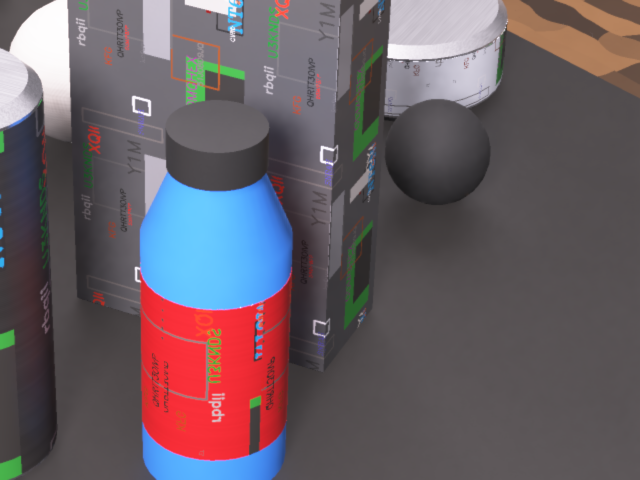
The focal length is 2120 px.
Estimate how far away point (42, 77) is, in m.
0.80
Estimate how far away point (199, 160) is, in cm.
60.3
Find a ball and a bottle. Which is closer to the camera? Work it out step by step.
Ball: pixel (437, 151), depth ≈ 78.1 cm
Bottle: pixel (215, 302), depth ≈ 62.0 cm
Compare the depths: 62.0 < 78.1
Answer: bottle
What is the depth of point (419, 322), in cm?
74.3
